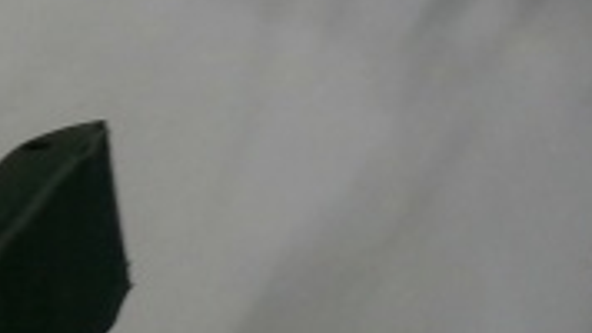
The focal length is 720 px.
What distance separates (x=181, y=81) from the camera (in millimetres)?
177

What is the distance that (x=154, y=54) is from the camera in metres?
0.18

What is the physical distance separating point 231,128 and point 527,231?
0.235ft

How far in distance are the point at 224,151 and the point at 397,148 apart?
0.04m

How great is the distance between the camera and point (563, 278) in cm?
15.4

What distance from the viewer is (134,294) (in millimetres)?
148

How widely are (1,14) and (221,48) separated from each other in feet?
0.18

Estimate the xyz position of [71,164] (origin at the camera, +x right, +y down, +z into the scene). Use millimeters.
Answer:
(-29, 0, 95)

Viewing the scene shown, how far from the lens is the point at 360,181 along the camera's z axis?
16.5 centimetres

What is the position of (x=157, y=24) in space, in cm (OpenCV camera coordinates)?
(-3.4, -3.5, 18.6)

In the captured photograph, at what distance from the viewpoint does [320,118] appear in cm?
17.4

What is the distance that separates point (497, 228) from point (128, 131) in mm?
87

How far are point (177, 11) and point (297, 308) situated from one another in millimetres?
85

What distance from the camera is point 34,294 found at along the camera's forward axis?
8.2 cm

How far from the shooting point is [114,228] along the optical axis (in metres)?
0.11

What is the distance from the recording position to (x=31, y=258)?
0.08 meters

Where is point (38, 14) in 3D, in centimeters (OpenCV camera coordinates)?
(-6.3, -3.7, 18.6)
